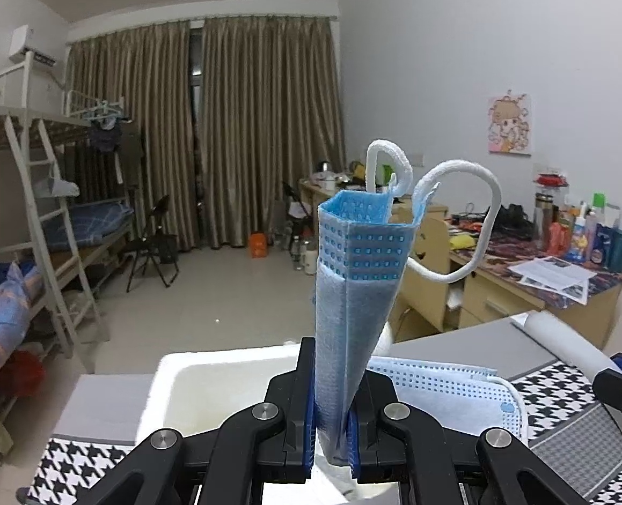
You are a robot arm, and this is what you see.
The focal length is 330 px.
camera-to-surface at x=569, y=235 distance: 0.98 metres
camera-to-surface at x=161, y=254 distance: 3.12 metres
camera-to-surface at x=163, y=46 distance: 2.98 metres
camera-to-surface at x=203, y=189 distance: 3.61 metres
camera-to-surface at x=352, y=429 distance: 0.08 metres
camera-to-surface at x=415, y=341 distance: 0.55 metres
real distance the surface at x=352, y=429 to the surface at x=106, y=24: 4.61 metres
